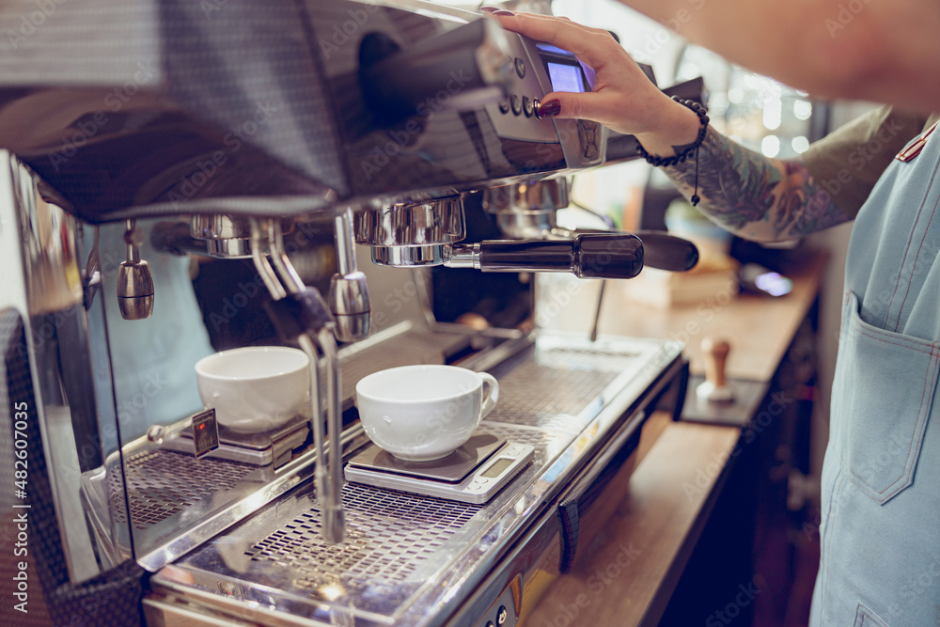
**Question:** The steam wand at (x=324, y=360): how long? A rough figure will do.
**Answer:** 213 mm

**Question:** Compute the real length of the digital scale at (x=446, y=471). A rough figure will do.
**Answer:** 150 mm

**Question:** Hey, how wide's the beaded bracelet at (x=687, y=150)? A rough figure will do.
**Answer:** 59 mm

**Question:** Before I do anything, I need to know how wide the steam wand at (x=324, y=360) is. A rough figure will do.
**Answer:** 17 mm

